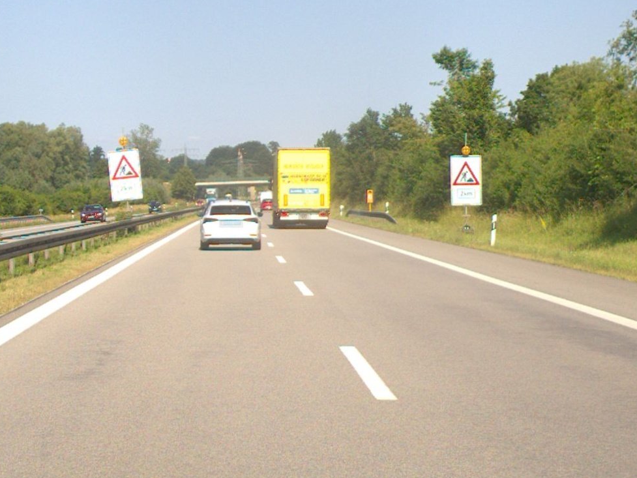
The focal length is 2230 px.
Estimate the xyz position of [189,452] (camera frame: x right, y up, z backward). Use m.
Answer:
(-0.76, -1.25, -13.19)

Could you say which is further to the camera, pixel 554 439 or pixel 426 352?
pixel 426 352

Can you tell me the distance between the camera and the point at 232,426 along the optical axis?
47.8 ft

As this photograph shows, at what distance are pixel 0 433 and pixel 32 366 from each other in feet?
17.9

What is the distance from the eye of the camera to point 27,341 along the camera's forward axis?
2272 cm

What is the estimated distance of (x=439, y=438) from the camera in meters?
14.0

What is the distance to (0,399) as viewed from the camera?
1644 cm

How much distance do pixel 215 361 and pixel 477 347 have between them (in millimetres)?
3458

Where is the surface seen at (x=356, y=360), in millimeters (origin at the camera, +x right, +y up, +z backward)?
(338, -1088, -20089)

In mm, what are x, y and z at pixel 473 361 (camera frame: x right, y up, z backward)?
(1416, -1112, -20511)

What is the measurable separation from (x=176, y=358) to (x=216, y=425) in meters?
5.94

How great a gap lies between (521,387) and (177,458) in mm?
5447

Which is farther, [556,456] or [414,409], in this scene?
[414,409]

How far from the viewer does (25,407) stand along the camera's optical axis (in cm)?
1579

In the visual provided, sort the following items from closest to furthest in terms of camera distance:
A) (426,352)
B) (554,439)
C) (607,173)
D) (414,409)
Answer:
(554,439), (414,409), (426,352), (607,173)

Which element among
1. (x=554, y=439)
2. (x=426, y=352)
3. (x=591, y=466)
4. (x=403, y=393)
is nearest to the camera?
(x=591, y=466)

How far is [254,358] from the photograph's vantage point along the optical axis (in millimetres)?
20524

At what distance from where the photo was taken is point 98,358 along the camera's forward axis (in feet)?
67.3

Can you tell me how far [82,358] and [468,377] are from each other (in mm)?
3907

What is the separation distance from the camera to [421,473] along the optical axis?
1227 cm

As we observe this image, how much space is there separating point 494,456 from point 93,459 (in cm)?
233

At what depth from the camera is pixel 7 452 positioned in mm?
13108

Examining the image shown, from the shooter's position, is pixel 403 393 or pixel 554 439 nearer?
pixel 554 439
